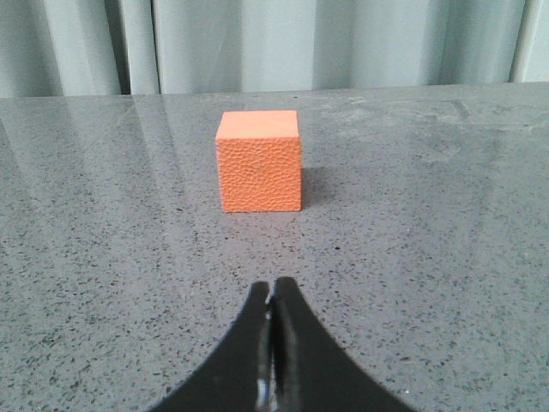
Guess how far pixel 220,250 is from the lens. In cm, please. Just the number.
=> 27.4
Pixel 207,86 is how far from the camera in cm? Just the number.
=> 64.8
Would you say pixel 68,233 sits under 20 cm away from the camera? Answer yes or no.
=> no
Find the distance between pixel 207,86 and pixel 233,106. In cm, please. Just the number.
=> 10.3
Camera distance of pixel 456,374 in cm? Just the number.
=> 18.6
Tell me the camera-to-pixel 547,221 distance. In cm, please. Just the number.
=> 29.2
